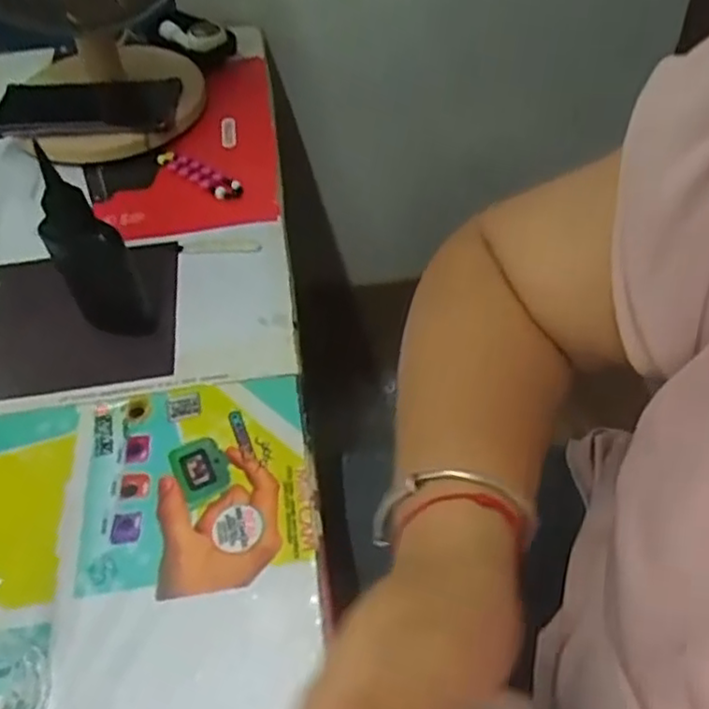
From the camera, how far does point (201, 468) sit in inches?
16.46

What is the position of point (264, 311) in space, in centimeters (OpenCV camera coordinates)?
(-6.6, -3.2, 50.0)

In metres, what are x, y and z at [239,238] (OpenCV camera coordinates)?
(-0.090, -0.091, 0.540)

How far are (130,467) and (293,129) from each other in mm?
613

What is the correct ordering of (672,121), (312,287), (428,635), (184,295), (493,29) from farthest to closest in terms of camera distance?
(312,287) → (493,29) → (184,295) → (672,121) → (428,635)

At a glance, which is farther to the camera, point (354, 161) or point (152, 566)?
point (354, 161)

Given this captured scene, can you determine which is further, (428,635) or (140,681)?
(140,681)

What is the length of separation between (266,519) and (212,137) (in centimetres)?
39.0

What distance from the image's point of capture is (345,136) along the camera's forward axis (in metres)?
0.88

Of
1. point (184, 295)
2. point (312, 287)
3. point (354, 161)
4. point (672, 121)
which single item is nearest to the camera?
point (672, 121)

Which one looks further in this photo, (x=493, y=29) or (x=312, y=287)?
(x=312, y=287)

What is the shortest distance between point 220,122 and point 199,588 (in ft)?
1.45

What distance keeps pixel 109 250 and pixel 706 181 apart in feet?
1.10

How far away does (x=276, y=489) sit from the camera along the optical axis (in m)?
0.41

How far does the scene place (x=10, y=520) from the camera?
1.316ft

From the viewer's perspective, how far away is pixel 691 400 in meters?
0.25

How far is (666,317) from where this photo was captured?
25.8cm

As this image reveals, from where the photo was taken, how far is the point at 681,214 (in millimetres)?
235

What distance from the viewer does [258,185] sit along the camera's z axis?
0.58m

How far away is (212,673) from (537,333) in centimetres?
23.3

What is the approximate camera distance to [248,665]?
0.34 meters

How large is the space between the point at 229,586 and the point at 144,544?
0.06m

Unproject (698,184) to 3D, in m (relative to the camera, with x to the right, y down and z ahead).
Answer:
(0.114, -0.057, 0.228)
